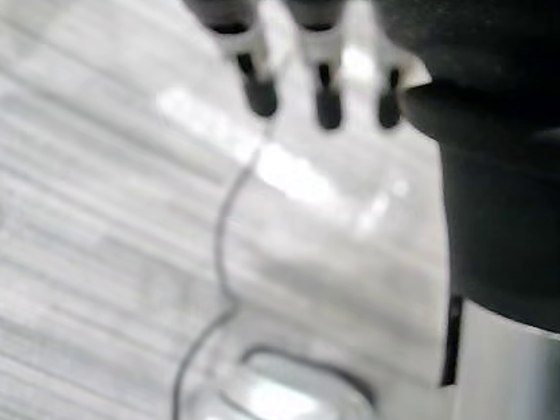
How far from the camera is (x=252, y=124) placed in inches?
24.62

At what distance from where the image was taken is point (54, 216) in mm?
528

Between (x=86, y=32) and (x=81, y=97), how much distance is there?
0.109 m

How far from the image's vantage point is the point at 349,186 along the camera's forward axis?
2.017 feet

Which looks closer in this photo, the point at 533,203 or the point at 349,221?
the point at 533,203

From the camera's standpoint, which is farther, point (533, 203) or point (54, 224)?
point (54, 224)

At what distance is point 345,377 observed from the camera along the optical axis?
1.671 feet

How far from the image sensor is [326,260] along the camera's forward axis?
56.4 centimetres

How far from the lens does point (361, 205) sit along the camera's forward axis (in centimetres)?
60.6

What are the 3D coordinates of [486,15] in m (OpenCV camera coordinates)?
(0.029, -0.028, 0.054)

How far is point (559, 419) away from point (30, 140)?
61.7 centimetres

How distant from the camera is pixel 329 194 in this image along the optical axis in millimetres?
604

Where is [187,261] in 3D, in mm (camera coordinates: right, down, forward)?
(-114, 65, 535)

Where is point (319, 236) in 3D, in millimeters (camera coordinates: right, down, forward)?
(57, 38, 576)

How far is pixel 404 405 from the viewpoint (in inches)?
20.01

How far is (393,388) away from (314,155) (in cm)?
34.9

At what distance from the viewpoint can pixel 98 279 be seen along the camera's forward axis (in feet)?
1.675

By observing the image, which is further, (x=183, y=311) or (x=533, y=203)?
(x=183, y=311)

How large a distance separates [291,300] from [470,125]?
49.4cm

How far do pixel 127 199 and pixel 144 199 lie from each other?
0.066 ft

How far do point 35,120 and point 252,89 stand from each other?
0.506 metres
